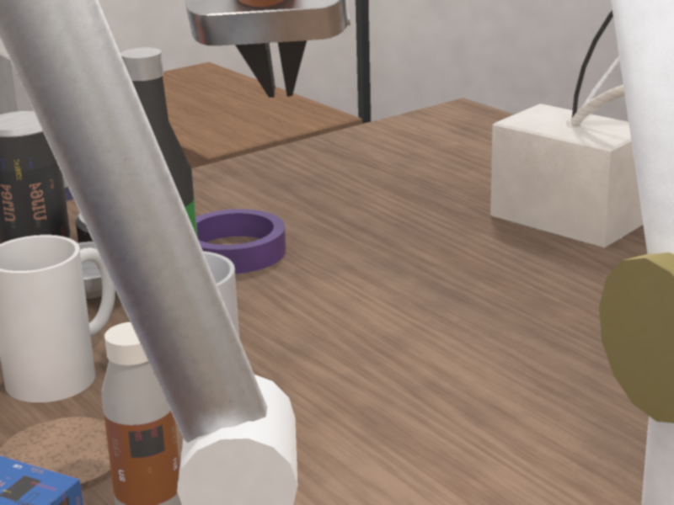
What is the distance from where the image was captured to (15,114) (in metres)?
1.135

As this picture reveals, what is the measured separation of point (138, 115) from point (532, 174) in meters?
0.664

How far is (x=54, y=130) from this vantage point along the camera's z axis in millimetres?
523

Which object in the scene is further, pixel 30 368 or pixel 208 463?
pixel 30 368

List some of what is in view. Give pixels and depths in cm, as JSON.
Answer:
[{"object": "bottle", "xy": [137, 425], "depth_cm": 72.2}, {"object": "can", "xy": [29, 181], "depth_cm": 111.0}]

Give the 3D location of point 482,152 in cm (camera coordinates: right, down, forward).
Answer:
(16.2, -11.1, 136.5)

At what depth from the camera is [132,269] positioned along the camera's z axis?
0.548 meters

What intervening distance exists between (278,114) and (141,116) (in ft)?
7.938

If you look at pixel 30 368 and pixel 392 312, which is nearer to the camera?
pixel 30 368

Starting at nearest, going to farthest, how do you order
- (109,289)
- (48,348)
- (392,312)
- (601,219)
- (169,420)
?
(169,420) < (48,348) < (109,289) < (392,312) < (601,219)

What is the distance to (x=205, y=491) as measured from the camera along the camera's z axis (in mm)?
585

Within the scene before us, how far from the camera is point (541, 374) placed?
2.978ft

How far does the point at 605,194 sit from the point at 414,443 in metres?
0.371

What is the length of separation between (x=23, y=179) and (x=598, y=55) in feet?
9.741

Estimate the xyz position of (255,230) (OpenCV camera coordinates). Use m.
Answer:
(-0.077, -0.021, 1.159)

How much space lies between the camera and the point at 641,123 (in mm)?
530

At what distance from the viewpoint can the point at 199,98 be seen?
307.8 centimetres

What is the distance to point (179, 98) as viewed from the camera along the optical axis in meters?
3.090
